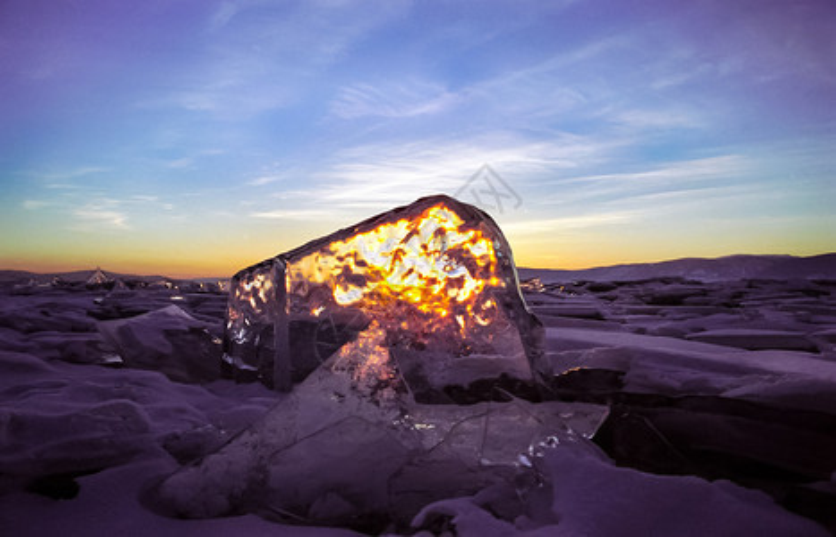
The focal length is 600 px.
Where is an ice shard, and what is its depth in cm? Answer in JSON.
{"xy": [387, 306], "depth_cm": 135.6}
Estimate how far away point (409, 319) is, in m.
1.35
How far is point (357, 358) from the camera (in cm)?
122.4
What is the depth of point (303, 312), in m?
1.50
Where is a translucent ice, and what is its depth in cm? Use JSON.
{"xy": [367, 455], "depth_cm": 104.9}
